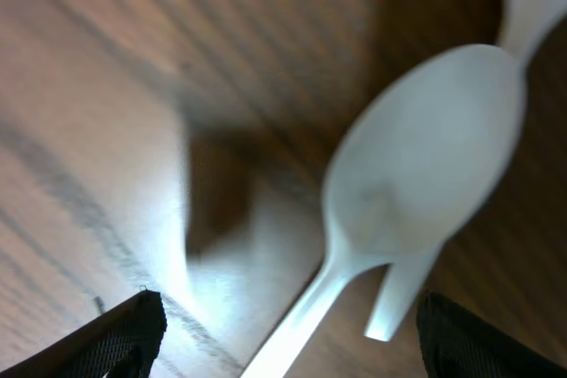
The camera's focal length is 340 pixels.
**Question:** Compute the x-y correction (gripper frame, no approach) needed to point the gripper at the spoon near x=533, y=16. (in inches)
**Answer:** 2.5 in right, 2.9 in up.

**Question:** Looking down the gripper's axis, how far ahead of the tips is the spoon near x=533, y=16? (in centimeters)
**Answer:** About 2.7 cm.

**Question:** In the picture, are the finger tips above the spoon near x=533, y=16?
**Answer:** No.

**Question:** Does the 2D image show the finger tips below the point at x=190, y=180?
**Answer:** Yes.

